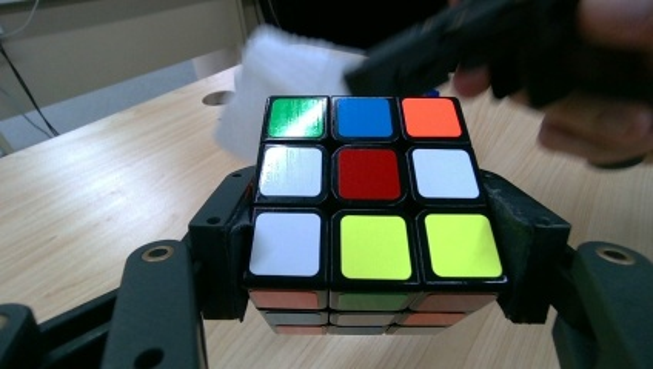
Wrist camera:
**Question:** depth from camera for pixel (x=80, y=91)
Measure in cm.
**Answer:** 131.3 centimetres.

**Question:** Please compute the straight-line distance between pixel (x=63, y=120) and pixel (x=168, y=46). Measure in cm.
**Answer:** 58.4 centimetres.

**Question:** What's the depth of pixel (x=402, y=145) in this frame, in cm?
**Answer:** 8.6 centimetres.

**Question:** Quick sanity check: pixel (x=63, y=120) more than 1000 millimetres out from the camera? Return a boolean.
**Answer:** True

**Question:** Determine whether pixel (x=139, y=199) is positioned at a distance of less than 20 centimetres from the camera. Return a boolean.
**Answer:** False

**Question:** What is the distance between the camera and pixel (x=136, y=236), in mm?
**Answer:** 262 millimetres.

